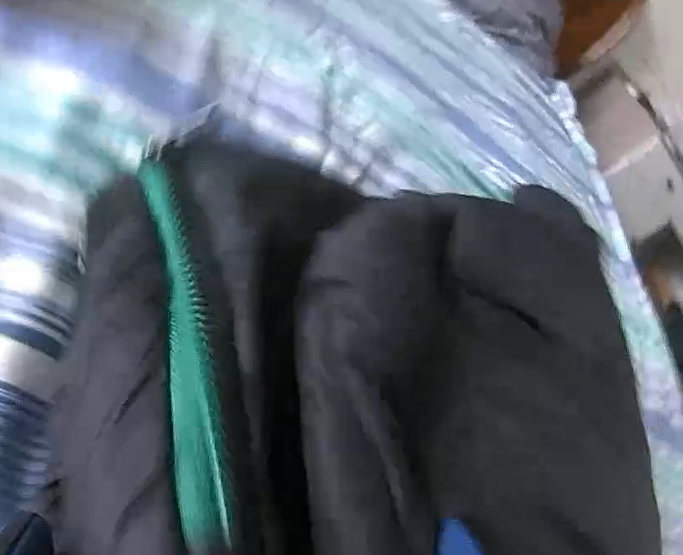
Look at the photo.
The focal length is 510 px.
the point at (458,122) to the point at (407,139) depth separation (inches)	6
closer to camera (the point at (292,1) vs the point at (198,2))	point at (198,2)
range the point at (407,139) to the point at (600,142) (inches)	64
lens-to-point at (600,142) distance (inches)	69
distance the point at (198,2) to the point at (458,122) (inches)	15
